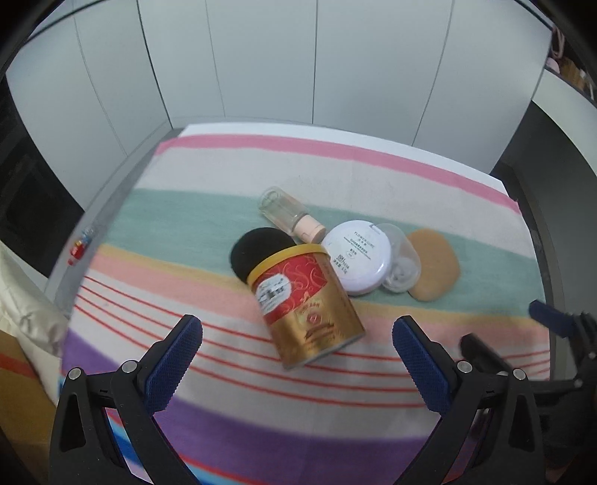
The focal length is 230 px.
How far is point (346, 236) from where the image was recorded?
0.564 ft

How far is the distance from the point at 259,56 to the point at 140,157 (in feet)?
2.74

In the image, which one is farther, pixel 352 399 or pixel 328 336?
pixel 352 399

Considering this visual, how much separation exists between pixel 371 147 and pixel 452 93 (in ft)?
2.50

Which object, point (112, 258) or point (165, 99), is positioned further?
point (165, 99)

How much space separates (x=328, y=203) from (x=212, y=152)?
0.17 metres

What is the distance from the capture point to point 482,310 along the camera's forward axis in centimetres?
16.2

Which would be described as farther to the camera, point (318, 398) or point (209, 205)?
point (209, 205)

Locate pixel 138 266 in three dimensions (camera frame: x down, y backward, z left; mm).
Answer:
(14, -184, 153)

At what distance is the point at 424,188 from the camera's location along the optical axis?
0.768 ft

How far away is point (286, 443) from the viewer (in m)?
0.12

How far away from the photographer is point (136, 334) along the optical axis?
0.500 feet

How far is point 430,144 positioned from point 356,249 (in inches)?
38.80

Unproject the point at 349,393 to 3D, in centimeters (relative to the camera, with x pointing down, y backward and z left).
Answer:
(10.0, -13.8, -3.7)

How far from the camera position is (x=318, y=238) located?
18.3 centimetres

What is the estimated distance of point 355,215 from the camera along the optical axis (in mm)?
212

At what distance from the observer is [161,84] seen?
0.86m
